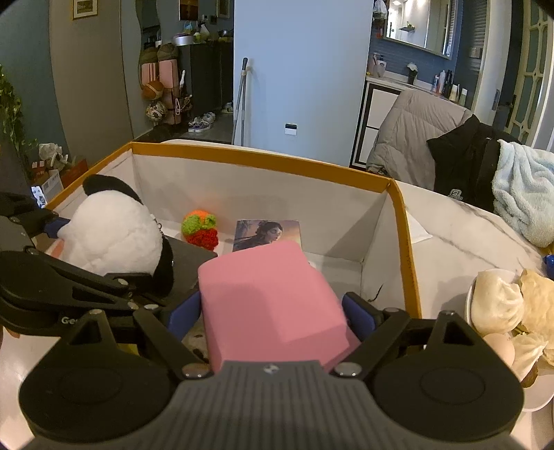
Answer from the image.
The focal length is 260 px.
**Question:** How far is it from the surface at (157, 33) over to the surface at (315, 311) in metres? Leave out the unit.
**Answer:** 3.02

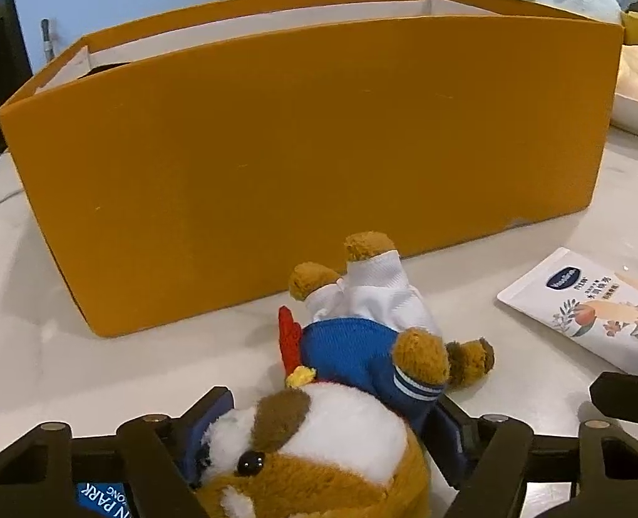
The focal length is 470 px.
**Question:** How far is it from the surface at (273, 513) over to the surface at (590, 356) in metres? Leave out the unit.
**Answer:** 0.14

